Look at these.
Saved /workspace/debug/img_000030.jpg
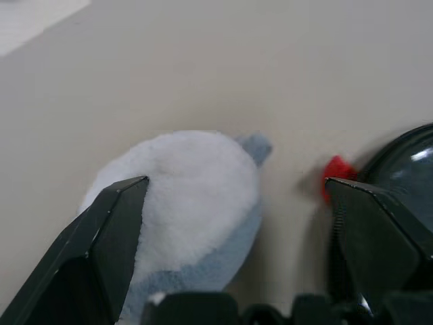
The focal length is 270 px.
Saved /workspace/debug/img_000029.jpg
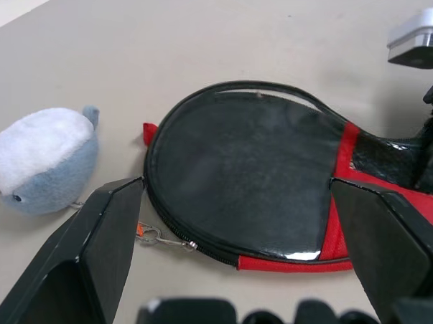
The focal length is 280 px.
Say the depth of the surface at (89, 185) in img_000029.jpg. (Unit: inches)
8.8
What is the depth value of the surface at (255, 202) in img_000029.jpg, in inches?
8.4
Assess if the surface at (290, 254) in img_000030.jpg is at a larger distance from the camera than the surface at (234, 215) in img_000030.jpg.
yes
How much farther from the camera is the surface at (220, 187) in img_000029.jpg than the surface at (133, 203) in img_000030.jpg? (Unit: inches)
5.3
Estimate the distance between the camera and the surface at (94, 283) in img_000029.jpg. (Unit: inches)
2.4
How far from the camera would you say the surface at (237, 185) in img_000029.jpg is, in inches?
8.7
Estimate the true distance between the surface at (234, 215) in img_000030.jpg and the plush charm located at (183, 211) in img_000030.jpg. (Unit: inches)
0.8
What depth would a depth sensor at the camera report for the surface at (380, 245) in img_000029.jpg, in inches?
2.9
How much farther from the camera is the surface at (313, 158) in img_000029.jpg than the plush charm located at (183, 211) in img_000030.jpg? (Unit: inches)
5.5
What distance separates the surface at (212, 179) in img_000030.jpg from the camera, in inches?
4.2
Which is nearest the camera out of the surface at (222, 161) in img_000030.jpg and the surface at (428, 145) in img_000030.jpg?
surface at (222, 161) in img_000030.jpg
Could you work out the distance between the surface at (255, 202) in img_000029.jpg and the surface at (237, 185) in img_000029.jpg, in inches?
0.8
